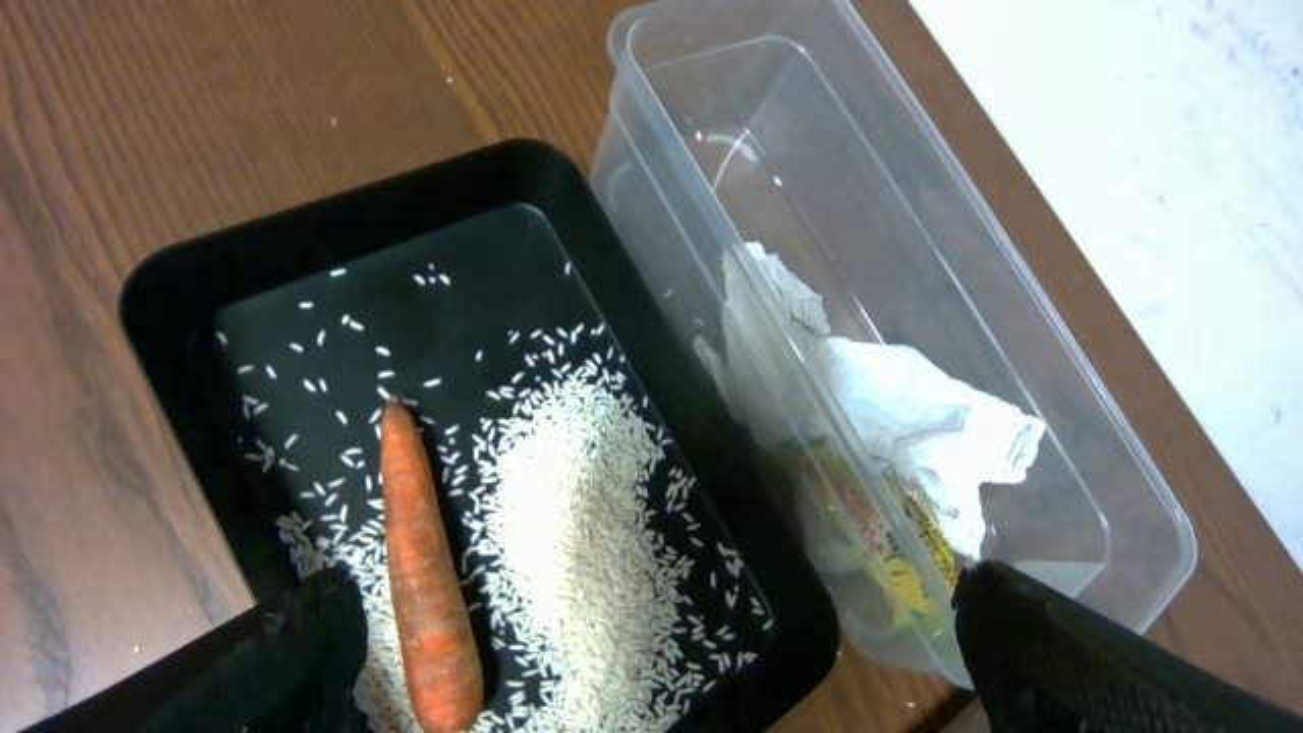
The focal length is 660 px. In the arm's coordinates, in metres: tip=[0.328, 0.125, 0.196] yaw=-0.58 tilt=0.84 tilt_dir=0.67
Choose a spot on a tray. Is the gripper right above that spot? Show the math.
Tray: at (459, 257)
Where the gripper would land: (489, 594)
Offset right in the image ≈ -0.029 m
Offset up in the image ≈ 0.153 m
Image right, in the arm's axes = (cos(yaw), sin(yaw)) = (cos(-0.58), sin(-0.58)) = (0.836, -0.548)
Image up, in the arm's axes = (-sin(yaw), cos(yaw)) = (0.548, 0.836)
Move = offset right * image right + offset up * image up = -0.029 * (0.836, -0.548) + 0.153 * (0.548, 0.836) = (0.060, 0.144) m
Goal = tip + move = (0.328, 0.125) + (0.060, 0.144) = (0.388, 0.269) m
Distance to move = sqrt(0.060^2 + 0.144^2) = 0.156 m
Lined up (within 0.02 m)? 0.156 >= 0.02, so no
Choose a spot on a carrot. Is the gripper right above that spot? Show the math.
Carrot: at (440, 658)
Where the gripper would land: (489, 594)
Offset right in the image ≈ -0.019 m
Offset up in the image ≈ -0.022 m
Image right, in the arm's axes = (cos(yaw), sin(yaw)) = (cos(-0.58), sin(-0.58)) = (0.836, -0.548)
Image up, in the arm's axes = (-sin(yaw), cos(yaw)) = (0.548, 0.836)
Move = offset right * image right + offset up * image up = -0.019 * (0.836, -0.548) + (-0.022) * (0.548, 0.836) = (-0.028, -0.008) m
Goal = tip + move = (0.328, 0.125) + (-0.028, -0.008) = (0.300, 0.117) m
Distance to move = sqrt((-0.028)^2 + (-0.008)^2) = 0.029 m
Lined up (within 0.02 m)? 0.029 >= 0.02, so no
